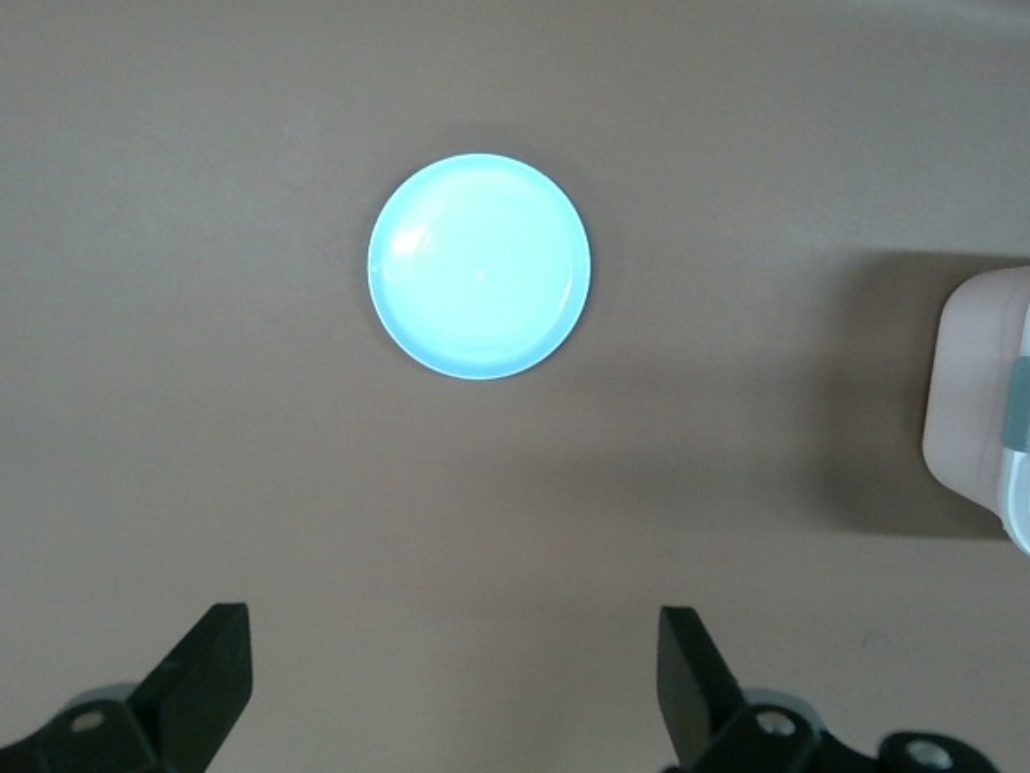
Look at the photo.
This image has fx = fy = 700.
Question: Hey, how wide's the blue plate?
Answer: About 0.187 m.

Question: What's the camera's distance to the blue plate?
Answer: About 0.588 m.

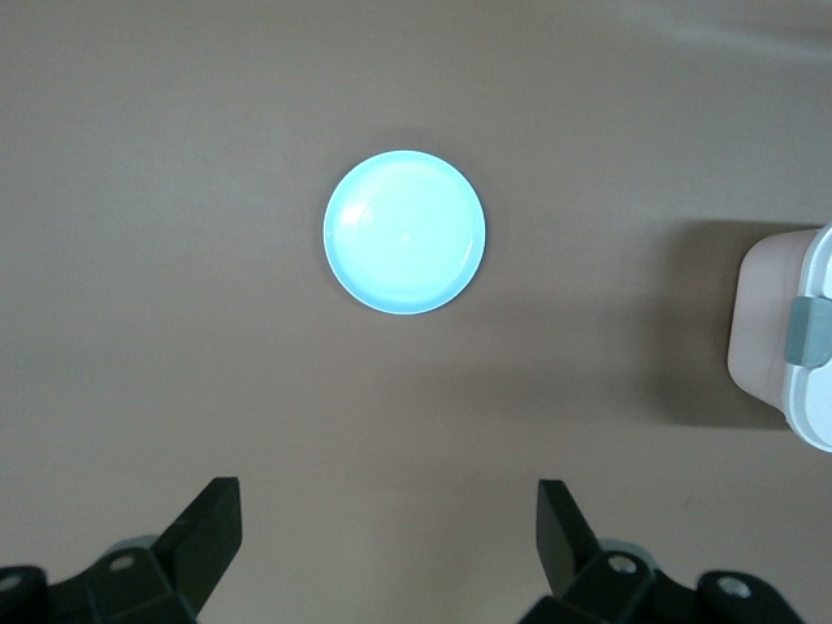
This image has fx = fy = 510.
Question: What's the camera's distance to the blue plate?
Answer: About 0.588 m.

